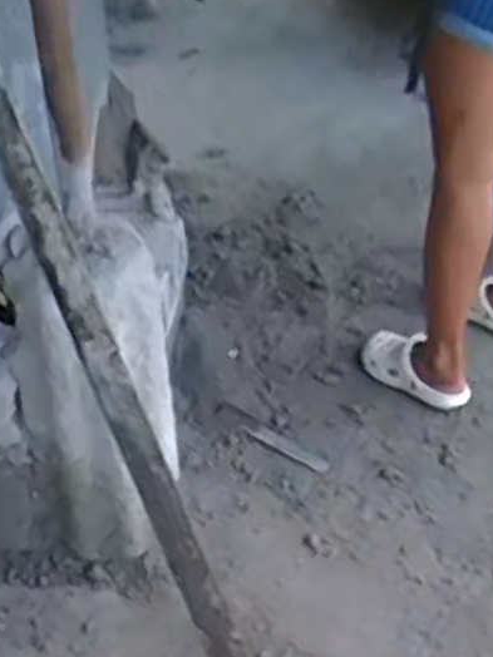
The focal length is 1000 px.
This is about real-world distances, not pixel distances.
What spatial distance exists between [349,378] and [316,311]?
29.0 centimetres

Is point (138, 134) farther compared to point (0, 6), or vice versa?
point (138, 134)

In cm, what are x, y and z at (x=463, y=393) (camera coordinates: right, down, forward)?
(43.2, 13.0, 199.6)

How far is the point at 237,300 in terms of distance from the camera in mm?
2354

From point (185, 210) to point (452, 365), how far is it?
96.8 cm

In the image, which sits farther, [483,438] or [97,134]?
[483,438]

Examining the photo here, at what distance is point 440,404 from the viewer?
200.0cm

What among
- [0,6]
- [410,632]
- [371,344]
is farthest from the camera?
[371,344]

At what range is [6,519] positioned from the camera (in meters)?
1.612

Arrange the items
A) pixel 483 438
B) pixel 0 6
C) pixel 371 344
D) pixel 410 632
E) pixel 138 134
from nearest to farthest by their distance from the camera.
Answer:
1. pixel 0 6
2. pixel 410 632
3. pixel 138 134
4. pixel 483 438
5. pixel 371 344

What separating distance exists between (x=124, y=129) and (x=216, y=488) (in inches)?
25.48

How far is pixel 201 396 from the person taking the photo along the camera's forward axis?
200.0 centimetres

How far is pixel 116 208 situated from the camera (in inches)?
63.94

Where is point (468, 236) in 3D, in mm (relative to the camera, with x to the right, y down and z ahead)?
(427, -174, 1965)

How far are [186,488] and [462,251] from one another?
0.732 metres

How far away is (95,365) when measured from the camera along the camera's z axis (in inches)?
14.33

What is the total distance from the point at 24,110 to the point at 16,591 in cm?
76.8

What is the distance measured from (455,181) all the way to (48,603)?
1.067 metres

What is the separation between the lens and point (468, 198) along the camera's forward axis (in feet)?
6.266

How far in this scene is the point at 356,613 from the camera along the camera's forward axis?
5.216 feet

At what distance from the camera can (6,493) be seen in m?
1.570

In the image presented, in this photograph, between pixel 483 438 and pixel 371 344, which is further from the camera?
pixel 371 344

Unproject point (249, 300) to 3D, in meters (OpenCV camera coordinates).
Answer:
(0.005, -0.064, 2.357)
